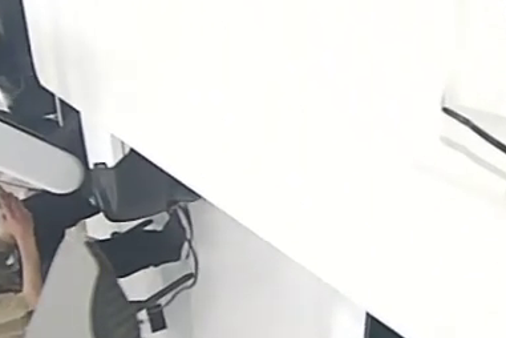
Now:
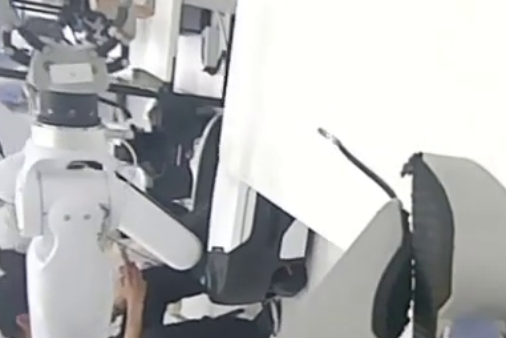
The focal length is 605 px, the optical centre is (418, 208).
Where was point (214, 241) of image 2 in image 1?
[94, 157]
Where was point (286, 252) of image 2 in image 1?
hidden
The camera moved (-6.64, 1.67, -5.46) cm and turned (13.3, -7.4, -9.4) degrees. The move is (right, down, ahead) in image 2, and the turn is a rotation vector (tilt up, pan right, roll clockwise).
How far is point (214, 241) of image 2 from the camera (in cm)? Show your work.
Match in image 1: (94, 157)
Lens distortion: too large to triangulate
Depth ≈ 212.4 cm
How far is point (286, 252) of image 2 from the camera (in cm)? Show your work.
Match in image 1: hidden, so can't triangulate
Depth ≈ 229.2 cm
